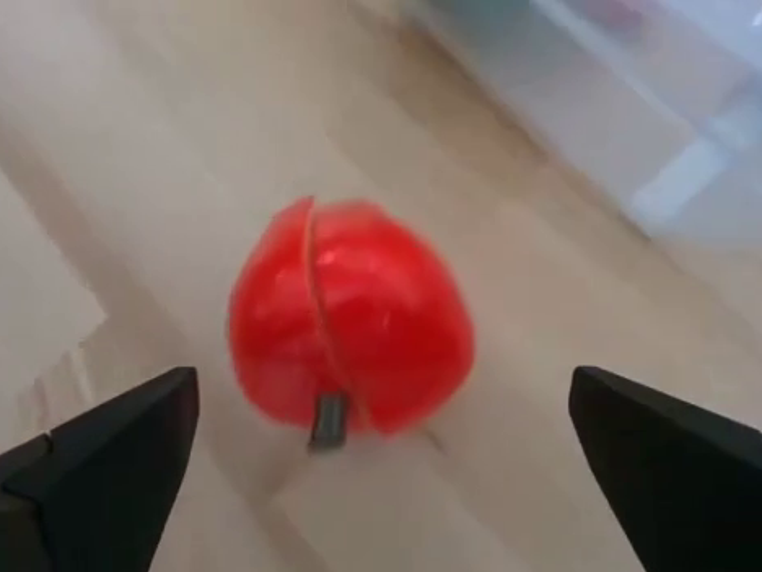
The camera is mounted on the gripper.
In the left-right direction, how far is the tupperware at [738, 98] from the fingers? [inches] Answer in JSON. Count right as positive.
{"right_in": 4.4}
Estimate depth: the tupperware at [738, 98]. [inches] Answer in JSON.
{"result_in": 6.4}
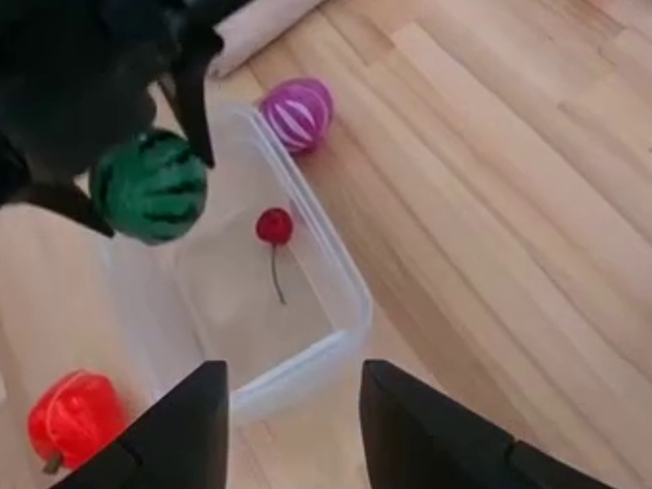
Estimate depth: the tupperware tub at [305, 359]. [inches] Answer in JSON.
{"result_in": 14.9}
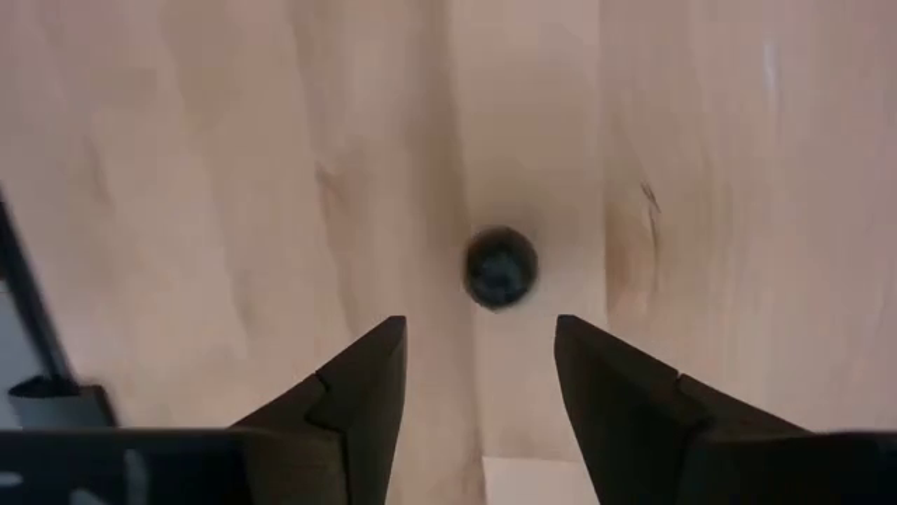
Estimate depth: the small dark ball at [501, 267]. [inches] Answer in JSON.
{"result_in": 5.2}
